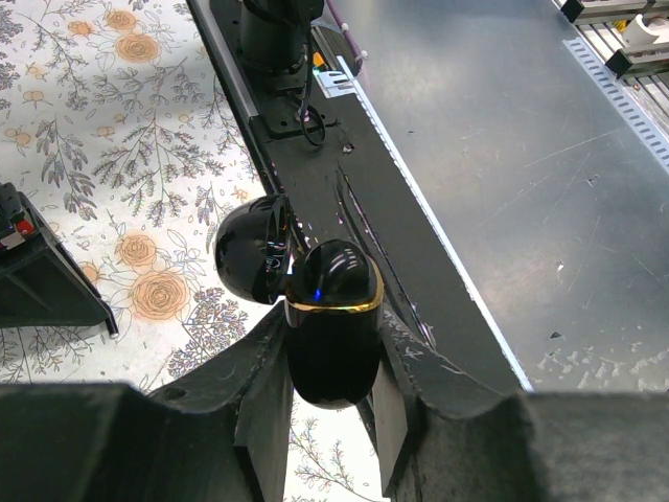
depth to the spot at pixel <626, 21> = 67.9 cm
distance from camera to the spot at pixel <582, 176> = 50.0 cm
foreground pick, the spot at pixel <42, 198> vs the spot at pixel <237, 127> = The spot at pixel <42, 198>
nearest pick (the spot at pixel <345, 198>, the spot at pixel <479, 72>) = The spot at pixel <345, 198>
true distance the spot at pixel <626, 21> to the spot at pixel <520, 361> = 61.1 cm
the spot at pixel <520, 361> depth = 37.7 cm
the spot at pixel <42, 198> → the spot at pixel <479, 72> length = 47.8 cm
